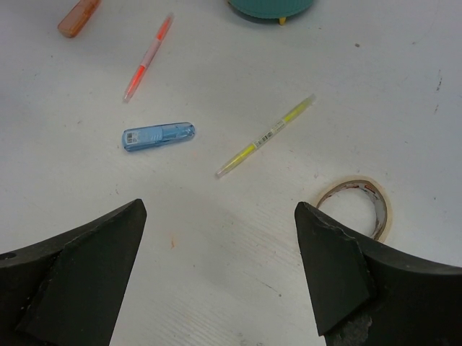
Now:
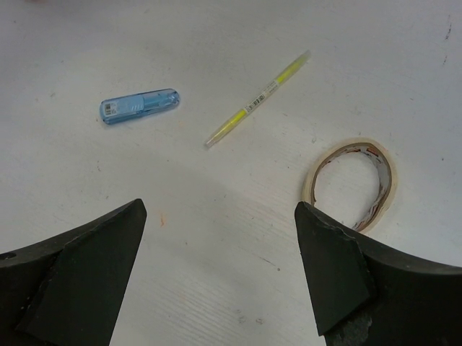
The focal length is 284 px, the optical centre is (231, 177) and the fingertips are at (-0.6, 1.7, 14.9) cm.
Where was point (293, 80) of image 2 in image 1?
[299, 120]
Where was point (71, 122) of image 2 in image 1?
[95, 148]
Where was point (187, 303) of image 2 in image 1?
[192, 324]
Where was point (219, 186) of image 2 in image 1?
[227, 213]
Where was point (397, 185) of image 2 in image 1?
[392, 221]
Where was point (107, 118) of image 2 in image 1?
[128, 146]
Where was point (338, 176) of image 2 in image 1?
[338, 210]
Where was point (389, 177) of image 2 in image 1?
[385, 213]
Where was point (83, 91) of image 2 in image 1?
[107, 120]
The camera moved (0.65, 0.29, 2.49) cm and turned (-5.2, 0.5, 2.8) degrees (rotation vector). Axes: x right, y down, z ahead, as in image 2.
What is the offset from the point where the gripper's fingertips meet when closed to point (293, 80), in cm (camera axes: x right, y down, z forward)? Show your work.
Match in image 1: (299, 120)
Lens distortion: small
With the camera's turn undone = (299, 120) rotated by (5.2, -0.5, -2.8) degrees = (294, 89)
Parallax in y = 89 - 80 = 9 px, too small to triangulate
Depth by eye ≈ 30.7 cm
Right of the camera = (x - centre x) · depth / focal length = (293 - 231) · 30.7 / 284 = 6.7 cm
Down from the camera = (y - centre y) · depth / focal length = (80 - 177) · 30.7 / 284 = -10.5 cm
Offset = (right, down, depth) - fingertips = (6.7, -10.5, 30.7) - (-0.6, 1.7, 14.9) = (7.3, -12.2, 15.8) cm
If I closed now, would that point be between the fingertips? no
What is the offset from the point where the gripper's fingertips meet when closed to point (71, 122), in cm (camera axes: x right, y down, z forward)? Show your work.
Match in image 1: (95, 148)
Lens distortion: small
With the camera's turn undone = (95, 148) rotated by (5.2, -0.5, -2.8) degrees = (88, 128)
Parallax in x = 88 - 71 = 17 px
Pixels from centre = 88 - 231 = -143 px
Depth = (focal length · move right - pixels from centre · move ahead) / parallax = (284 · 0.65 - (-143) · 2.49) / 17 = (184.6 - (-356.07)) / 17 = 540.67 / 17 = 31.8 cm
Right of the camera ≈ -18.1 cm
Down from the camera ≈ -6.2 cm
Offset = (right, down, depth) - fingertips = (-18.1, -6.2, 31.8) - (-0.6, 1.7, 14.9) = (-17.5, -7.9, 16.9) cm
If I closed now, would that point be between the fingertips? no
